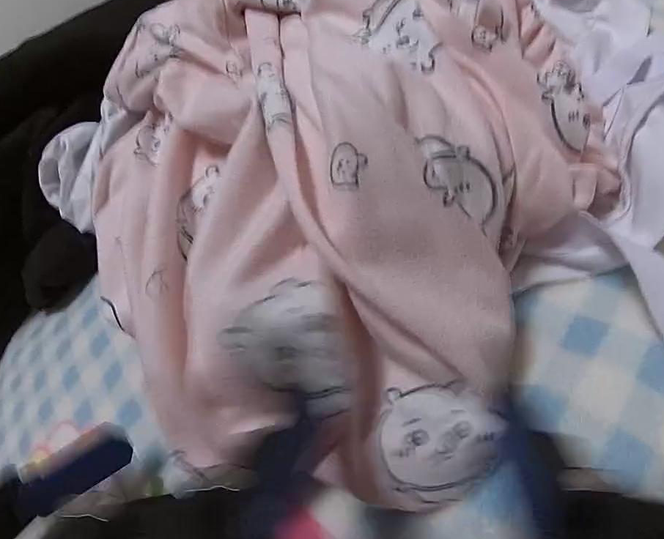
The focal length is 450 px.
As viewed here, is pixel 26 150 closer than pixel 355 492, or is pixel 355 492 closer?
pixel 355 492

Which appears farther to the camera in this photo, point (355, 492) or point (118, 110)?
point (118, 110)

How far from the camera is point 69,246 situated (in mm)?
269

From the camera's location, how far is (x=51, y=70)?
0.265 m

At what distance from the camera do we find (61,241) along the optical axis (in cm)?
26.9

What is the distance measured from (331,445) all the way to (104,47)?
0.311 metres

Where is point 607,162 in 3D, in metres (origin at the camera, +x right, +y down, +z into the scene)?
(0.101, -0.041, 0.142)

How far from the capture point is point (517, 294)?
138mm

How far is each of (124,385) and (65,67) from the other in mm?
233

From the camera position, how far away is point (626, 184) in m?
0.135

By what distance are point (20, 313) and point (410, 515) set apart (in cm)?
33.5

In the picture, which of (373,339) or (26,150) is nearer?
(373,339)

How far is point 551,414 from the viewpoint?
4.43 inches

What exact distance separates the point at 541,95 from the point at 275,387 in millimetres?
126

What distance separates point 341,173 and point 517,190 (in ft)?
0.171

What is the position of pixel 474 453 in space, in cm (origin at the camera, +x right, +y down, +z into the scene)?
(3.7, 4.9, 10.9)

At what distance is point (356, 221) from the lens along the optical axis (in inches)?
4.17

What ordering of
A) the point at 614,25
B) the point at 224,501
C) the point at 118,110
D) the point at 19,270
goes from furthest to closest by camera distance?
the point at 19,270 → the point at 118,110 → the point at 614,25 → the point at 224,501

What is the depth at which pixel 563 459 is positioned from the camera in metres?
0.078

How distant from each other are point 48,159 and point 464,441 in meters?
0.295

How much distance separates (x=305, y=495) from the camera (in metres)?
0.142

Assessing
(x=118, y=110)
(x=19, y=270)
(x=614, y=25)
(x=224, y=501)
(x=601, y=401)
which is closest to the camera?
(x=224, y=501)

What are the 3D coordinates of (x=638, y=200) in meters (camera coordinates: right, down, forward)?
(0.106, -0.025, 0.130)
